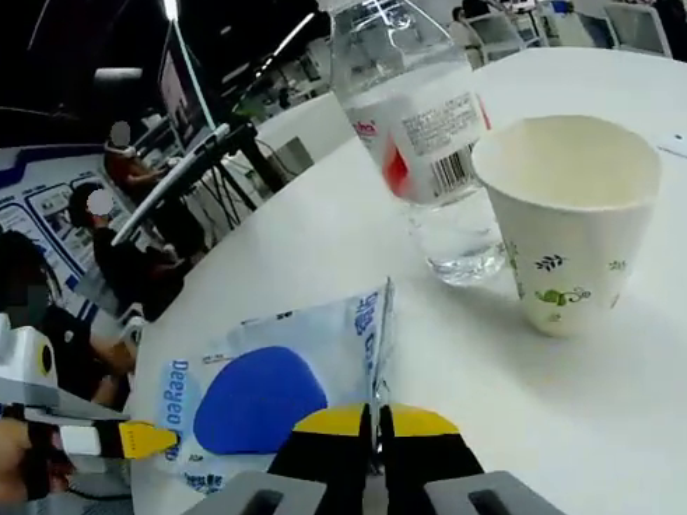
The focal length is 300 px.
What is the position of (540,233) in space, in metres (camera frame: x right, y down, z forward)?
(0.057, -0.008, 0.072)

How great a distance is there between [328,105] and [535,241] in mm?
1889

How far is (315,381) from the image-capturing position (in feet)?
0.487

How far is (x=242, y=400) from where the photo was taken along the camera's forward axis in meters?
0.162

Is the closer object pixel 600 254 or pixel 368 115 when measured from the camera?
pixel 600 254

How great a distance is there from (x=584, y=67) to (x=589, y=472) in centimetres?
62.9

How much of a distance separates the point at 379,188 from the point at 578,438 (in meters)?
0.275

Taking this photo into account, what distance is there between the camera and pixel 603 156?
0.073 metres

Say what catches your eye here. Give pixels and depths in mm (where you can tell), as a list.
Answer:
- clear water bottle (416,115)
- paper cup (567,220): 61 mm

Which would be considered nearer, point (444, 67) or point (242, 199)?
point (444, 67)

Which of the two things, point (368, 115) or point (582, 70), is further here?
point (582, 70)

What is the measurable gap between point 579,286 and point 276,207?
403mm

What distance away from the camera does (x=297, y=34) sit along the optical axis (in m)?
4.106

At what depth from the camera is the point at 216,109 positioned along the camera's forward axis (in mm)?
424

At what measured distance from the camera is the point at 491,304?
0.459 ft

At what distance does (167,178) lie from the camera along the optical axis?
0.399 meters

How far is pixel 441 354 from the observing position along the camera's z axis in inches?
5.33

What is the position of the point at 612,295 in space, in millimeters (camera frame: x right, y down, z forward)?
(98, 13, 74)
